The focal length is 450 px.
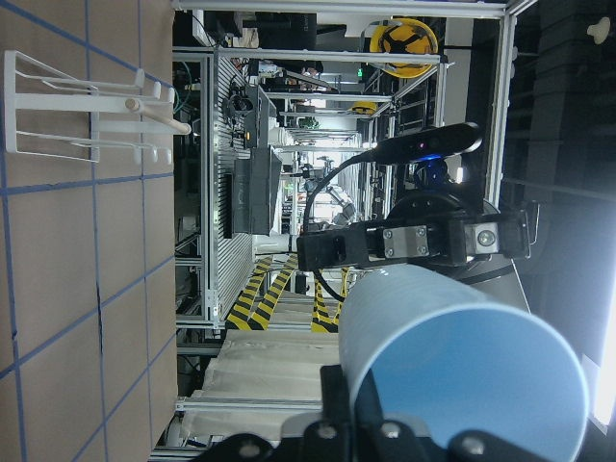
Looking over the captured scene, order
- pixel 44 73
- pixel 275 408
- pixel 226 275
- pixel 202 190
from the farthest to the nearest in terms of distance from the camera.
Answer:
1. pixel 226 275
2. pixel 202 190
3. pixel 275 408
4. pixel 44 73

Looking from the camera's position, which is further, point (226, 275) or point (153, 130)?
point (226, 275)

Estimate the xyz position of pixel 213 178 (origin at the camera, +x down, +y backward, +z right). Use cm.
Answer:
(-22.2, -182.8, -39.9)

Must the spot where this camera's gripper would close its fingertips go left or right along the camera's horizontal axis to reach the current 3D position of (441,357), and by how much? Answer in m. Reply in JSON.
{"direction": "right", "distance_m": 0.049}

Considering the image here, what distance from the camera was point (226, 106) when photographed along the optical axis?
1958 millimetres

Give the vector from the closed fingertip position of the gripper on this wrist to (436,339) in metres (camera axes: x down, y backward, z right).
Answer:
(-0.007, -0.051, 0.047)

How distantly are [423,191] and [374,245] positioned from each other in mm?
69

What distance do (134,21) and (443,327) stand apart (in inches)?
39.83

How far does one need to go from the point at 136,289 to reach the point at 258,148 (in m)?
1.142

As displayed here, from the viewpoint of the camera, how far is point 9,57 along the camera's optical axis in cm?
56.9

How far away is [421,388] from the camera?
0.206 meters

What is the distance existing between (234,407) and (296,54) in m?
1.295

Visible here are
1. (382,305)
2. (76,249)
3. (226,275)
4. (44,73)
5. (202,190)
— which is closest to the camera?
(382,305)

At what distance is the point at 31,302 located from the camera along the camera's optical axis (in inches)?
25.41

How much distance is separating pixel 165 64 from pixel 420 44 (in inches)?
42.48

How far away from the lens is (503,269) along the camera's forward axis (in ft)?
0.889

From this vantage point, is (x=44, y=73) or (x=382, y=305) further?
(x=44, y=73)

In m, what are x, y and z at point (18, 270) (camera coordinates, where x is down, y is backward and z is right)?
(0.053, -0.613, -0.402)

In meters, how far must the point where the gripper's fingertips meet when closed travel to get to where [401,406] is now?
0.053

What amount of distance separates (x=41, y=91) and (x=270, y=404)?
1.170 metres

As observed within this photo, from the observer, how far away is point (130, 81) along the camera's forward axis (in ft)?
3.137

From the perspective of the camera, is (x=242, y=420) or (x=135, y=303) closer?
(x=135, y=303)

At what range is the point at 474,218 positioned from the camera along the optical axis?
27.9 centimetres

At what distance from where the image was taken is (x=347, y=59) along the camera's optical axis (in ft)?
5.568

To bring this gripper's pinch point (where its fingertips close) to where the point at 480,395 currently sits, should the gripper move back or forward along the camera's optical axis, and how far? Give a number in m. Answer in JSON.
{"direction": "forward", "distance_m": 0.027}

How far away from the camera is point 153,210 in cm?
112.2

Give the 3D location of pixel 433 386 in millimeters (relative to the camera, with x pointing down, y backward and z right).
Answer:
(70, -204, 56)
